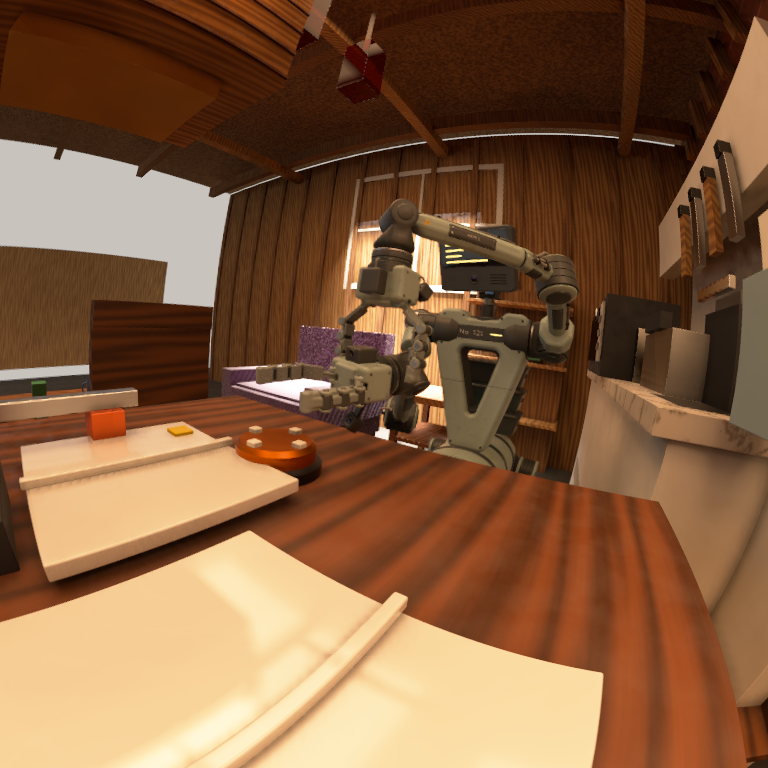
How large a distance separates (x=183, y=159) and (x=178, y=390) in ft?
15.206

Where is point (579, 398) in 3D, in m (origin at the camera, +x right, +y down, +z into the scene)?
(1.635, 0.121, 2.579)

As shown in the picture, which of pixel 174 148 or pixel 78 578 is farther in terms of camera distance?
pixel 174 148

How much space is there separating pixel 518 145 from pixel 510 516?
3.459 metres

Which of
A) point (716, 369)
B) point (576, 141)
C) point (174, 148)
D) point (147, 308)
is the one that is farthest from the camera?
point (174, 148)

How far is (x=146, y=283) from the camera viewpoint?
5.890 metres

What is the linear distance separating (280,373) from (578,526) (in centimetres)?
43.5

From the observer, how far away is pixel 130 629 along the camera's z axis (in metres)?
0.113

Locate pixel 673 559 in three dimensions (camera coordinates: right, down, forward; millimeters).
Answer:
(299, 182, 236)

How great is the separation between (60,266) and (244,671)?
7.526m

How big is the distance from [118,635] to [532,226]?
329.4 cm

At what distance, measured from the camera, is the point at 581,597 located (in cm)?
20.8

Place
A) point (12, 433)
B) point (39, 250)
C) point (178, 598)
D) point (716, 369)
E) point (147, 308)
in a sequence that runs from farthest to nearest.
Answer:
point (39, 250), point (147, 308), point (716, 369), point (12, 433), point (178, 598)

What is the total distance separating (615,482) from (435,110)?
11.473ft

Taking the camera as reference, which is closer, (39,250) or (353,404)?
(353,404)

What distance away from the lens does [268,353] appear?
14.374 ft

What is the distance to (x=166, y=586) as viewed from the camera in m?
0.155

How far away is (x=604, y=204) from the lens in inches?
89.99

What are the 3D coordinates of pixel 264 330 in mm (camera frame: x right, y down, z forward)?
(-1579, -707, 4355)

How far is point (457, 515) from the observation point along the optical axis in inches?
13.76

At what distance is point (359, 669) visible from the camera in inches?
5.03

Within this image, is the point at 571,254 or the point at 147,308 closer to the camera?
the point at 147,308

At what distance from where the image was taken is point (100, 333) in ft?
2.503
